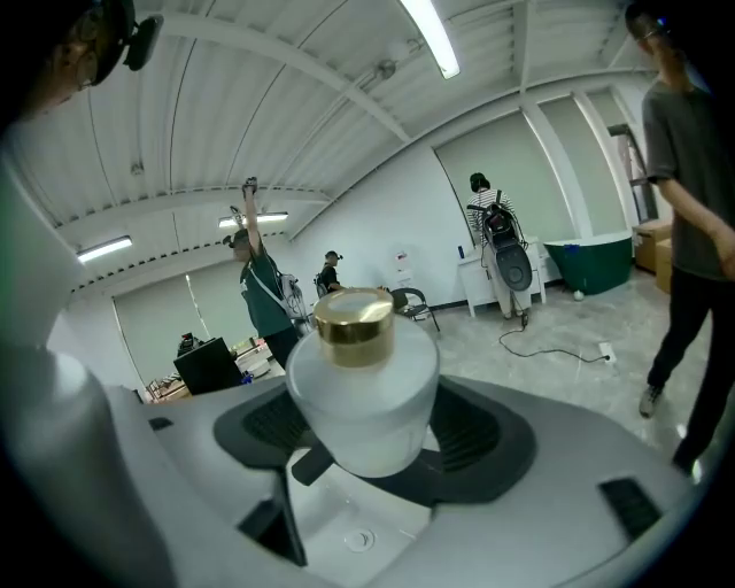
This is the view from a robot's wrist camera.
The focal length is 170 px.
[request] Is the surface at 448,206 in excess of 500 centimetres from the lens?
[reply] No
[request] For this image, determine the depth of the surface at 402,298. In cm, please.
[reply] 238.1
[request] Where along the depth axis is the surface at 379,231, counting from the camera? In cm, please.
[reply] 299.0
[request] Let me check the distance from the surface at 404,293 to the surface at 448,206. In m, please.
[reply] 1.470
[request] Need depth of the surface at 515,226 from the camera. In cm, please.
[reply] 129.0
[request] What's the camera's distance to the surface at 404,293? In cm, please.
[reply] 239.8
